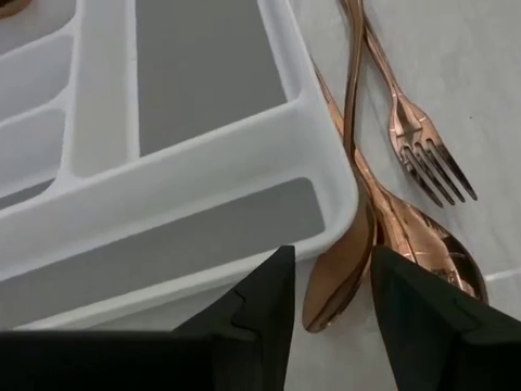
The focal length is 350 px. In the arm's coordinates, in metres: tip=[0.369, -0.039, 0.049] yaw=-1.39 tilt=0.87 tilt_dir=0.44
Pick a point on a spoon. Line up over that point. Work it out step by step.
Spoon: pixel (335, 285)
Where the gripper would land: (346, 275)
Offset right in the picture ≈ -0.003 m
Offset up in the picture ≈ -0.002 m
Picture right, in the arm's axes = (cos(yaw), sin(yaw)) = (cos(-1.39), sin(-1.39)) = (0.180, -0.984)
Picture up, in the arm's axes = (-sin(yaw), cos(yaw)) = (0.984, 0.180)
Move = offset right × picture right + offset up × picture up = -0.003 × (0.180, -0.984) + (-0.002) × (0.984, 0.180) = (-0.003, 0.003) m
Target = tip + move = (0.369, -0.039) + (-0.003, 0.003) = (0.366, -0.036) m
Length of the move = √((-0.003)² + 0.003²) = 0.004 m
Lined up to begin with (within 0.02 m)? 0.004 < 0.02, so yes
